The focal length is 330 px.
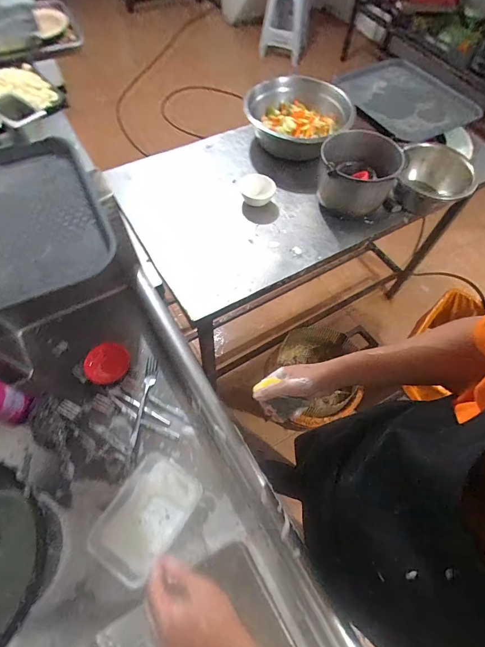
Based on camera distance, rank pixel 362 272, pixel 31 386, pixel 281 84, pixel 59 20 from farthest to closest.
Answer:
pixel 362 272 → pixel 59 20 → pixel 281 84 → pixel 31 386

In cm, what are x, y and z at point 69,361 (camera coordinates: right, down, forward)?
(-38.2, 8.6, 71.9)

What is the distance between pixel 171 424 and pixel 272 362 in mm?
734

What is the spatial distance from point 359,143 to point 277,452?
113.6 centimetres

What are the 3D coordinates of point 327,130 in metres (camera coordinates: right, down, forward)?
(0.267, -0.606, 1.076)

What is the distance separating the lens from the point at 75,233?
49.2cm

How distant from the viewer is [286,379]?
525 millimetres

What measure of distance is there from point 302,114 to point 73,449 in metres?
1.168

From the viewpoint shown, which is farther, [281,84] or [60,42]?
[60,42]

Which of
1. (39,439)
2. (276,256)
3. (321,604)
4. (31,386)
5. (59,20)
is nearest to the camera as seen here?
(321,604)

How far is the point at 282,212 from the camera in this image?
0.946 meters

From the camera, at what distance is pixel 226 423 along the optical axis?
578 millimetres

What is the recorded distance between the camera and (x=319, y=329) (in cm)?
125.7

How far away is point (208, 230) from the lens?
1.072 meters

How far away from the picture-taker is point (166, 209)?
3.565 feet

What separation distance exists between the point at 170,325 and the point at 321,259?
445mm

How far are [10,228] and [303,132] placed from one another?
89.4cm

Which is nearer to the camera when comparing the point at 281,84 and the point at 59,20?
the point at 281,84

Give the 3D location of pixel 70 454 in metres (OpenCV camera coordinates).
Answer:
(-0.315, 0.242, 0.586)

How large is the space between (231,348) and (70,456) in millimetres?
1051

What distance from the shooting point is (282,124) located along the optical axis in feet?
3.542

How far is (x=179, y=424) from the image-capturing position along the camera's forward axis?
2.062 feet

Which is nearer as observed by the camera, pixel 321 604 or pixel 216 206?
pixel 321 604
